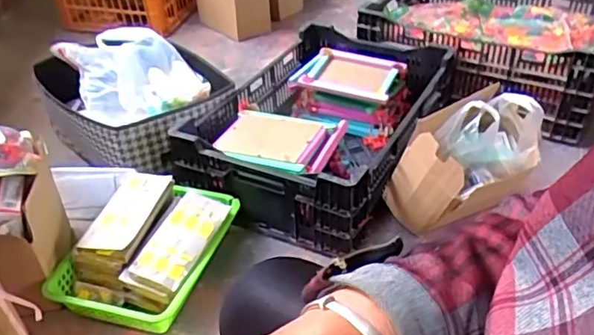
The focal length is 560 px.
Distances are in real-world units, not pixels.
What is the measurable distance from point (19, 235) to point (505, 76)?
1.088m

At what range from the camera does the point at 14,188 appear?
3.106 feet

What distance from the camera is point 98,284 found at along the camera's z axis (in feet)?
3.250

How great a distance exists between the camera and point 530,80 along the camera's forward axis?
133.2cm

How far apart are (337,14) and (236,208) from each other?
1244 millimetres

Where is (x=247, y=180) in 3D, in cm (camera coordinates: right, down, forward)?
(-9.5, 2.6, 108.9)

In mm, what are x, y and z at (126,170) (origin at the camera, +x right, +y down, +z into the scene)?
(-362, 9, 1222)

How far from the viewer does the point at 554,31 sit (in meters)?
1.454

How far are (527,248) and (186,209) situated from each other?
850 millimetres

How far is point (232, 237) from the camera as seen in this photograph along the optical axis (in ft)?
3.687

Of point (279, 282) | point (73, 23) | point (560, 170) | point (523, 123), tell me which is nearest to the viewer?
point (279, 282)

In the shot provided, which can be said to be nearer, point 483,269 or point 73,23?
point 483,269

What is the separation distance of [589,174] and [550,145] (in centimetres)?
122.0

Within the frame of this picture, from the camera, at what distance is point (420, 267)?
29.0 centimetres

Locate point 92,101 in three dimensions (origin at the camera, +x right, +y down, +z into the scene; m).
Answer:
(-0.476, -0.152, 1.356)

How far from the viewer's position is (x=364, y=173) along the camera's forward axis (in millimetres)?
976

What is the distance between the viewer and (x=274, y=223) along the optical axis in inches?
44.08

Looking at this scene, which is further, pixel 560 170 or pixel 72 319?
pixel 560 170

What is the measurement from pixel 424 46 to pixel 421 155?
1.615ft

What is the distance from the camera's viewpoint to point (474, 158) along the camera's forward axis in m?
1.000

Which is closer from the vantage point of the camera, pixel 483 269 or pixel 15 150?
pixel 483 269

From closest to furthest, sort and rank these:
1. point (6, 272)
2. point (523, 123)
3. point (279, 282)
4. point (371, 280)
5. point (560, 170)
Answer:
point (371, 280) → point (279, 282) → point (6, 272) → point (523, 123) → point (560, 170)

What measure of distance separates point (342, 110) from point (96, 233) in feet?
2.182
